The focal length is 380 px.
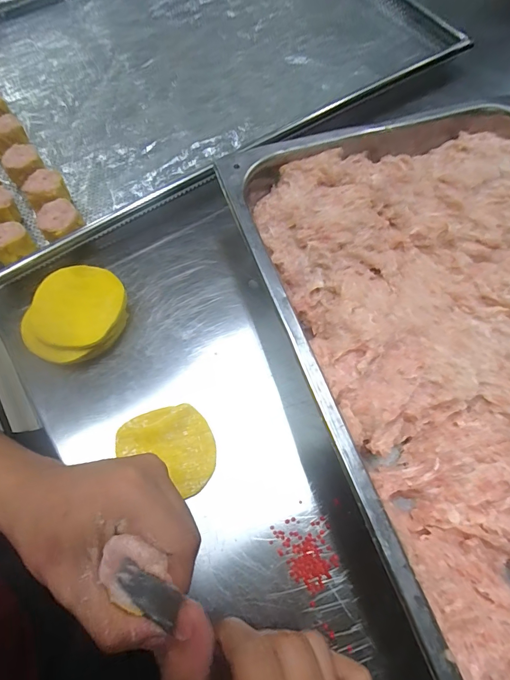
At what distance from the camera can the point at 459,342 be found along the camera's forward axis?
299mm

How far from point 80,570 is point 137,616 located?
0.036 metres

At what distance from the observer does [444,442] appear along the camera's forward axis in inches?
10.93

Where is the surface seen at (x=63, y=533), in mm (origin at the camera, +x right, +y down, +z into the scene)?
(-97, 98, 180)

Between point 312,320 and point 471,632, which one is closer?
point 471,632

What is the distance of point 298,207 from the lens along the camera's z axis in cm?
32.7

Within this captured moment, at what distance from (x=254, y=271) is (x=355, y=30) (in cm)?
41.0

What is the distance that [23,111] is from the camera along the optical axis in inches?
18.17

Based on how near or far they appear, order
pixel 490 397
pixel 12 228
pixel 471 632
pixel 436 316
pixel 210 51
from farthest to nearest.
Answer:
pixel 210 51 > pixel 12 228 > pixel 436 316 > pixel 490 397 > pixel 471 632

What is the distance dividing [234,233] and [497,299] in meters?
0.244

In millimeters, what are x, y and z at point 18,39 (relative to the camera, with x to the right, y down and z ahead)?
(-319, -401, 526)

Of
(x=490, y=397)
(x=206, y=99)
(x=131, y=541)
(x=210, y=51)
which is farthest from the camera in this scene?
(x=210, y=51)

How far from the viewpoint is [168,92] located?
1.607 ft

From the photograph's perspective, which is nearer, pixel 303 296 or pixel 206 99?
pixel 303 296

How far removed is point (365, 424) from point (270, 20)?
577 millimetres

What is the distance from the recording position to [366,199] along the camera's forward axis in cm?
34.3

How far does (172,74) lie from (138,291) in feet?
1.068

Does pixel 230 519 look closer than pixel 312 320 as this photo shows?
Yes

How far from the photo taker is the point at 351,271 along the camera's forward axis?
1.058 feet

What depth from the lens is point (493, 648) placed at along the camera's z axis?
211 mm

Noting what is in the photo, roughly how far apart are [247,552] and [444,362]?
0.205 m

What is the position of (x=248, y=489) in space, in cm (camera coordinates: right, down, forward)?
(-0.5, 11.9, 28.8)

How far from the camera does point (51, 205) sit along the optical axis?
14.24 inches
